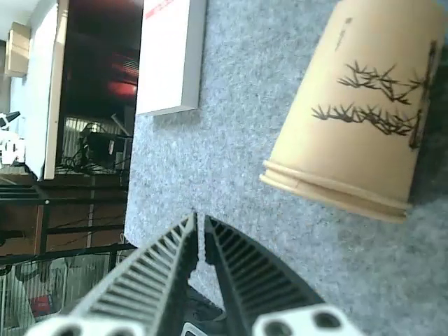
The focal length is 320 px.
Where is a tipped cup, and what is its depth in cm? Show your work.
Location: (356, 133)
Opposite edges: (303, 78), (426, 116)
Apparent size = √((426 − 303)² + (116 − 78)²) = 129 px
Actual size ≈ 5.3 cm
Distance = focal length × actual size ÷ apparent size = 320 × 5.3 ÷ 129 = 13.1 cm
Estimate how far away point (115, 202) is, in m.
1.784
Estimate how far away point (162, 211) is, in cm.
36.9
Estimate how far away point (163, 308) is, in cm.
8.1
